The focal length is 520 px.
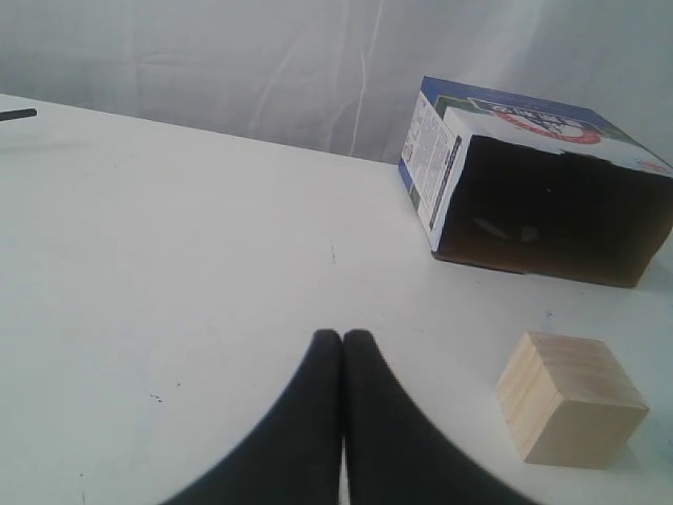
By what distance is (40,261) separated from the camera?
40.9 cm

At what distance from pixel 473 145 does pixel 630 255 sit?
0.734 ft

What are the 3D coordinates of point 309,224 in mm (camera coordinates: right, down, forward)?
(-27, -5, 563)

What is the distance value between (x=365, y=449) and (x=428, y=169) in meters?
0.55

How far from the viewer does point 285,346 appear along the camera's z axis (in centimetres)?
38.2

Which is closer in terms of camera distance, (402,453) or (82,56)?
(402,453)

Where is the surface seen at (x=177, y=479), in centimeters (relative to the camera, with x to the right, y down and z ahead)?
(-8.3, 13.1, 27.4)

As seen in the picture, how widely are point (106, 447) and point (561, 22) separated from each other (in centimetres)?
72.4

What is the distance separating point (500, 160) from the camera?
1.633 feet

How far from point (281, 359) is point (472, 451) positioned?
141 mm

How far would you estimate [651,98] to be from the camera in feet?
2.48

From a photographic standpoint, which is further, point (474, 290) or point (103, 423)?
point (474, 290)

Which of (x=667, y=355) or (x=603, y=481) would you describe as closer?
(x=603, y=481)

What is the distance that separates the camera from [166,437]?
295mm

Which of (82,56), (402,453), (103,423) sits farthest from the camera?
(82,56)

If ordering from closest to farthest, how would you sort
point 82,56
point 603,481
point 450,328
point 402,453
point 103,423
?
1. point 402,453
2. point 103,423
3. point 603,481
4. point 450,328
5. point 82,56

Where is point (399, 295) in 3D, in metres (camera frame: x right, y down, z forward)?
(0.059, 0.061, 0.478)

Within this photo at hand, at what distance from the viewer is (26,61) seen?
72.6 cm

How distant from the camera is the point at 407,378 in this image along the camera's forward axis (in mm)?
381

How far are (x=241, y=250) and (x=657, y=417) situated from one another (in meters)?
0.37

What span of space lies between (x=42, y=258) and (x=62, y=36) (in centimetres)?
43.7

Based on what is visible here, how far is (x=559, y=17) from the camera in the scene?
70.6cm

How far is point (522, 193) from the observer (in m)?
0.52
